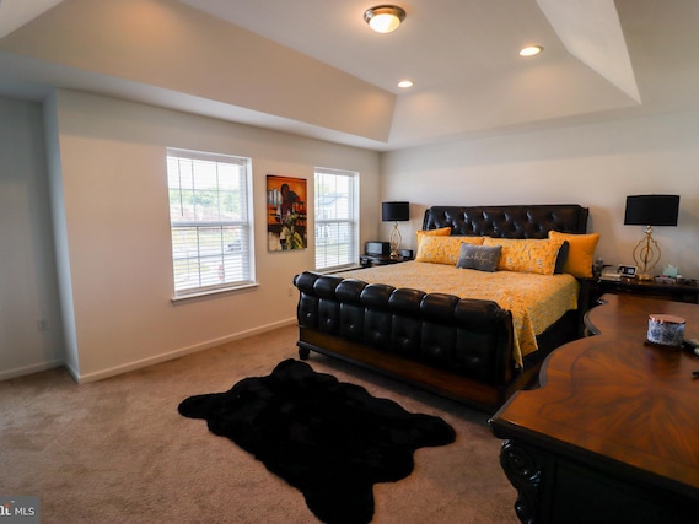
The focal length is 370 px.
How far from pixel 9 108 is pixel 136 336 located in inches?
84.8

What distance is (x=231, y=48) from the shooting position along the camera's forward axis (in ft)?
9.48

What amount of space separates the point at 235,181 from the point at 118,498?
3066 millimetres

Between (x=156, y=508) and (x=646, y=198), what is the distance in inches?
177

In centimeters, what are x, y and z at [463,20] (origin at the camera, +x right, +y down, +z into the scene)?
(82, -175, 266)

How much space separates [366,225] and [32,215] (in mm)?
3999

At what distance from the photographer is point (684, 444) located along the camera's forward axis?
0.83 metres

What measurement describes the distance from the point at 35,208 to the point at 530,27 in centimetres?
430

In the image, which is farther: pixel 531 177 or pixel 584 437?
pixel 531 177

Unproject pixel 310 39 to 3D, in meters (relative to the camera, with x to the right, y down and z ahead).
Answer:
(-0.32, -1.80, 2.97)

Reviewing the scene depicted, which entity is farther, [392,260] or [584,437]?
[392,260]

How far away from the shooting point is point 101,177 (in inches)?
120

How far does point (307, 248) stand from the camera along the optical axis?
15.9 ft

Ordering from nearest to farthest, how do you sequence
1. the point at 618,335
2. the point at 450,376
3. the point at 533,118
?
the point at 618,335
the point at 450,376
the point at 533,118

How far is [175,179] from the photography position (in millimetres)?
3584

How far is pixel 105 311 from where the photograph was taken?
3178 millimetres

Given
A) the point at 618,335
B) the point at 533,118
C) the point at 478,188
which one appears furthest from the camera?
the point at 478,188

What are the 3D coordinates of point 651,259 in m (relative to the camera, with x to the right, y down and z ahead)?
(3.17, -0.03, 3.88)

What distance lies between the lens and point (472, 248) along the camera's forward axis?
13.5 feet

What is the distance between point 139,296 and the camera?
3373 mm

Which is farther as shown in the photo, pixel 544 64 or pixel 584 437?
pixel 544 64

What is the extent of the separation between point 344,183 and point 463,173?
1.70 meters

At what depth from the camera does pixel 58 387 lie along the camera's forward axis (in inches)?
119
